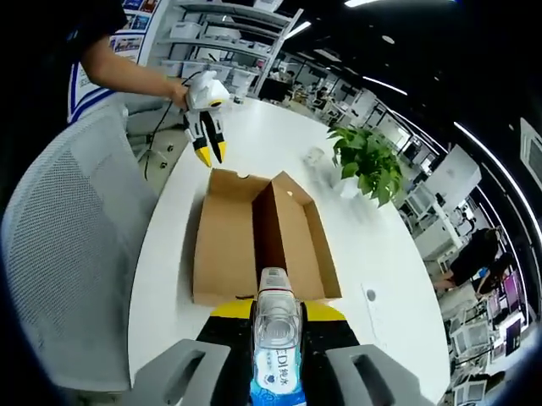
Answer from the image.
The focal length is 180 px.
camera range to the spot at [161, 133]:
171.5 cm.
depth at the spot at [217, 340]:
6.2 cm.
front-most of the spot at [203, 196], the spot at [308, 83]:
The spot at [203, 196].
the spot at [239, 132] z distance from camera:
75.9 cm.
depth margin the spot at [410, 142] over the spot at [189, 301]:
412.7 cm.
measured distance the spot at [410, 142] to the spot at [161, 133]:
664.3 cm.
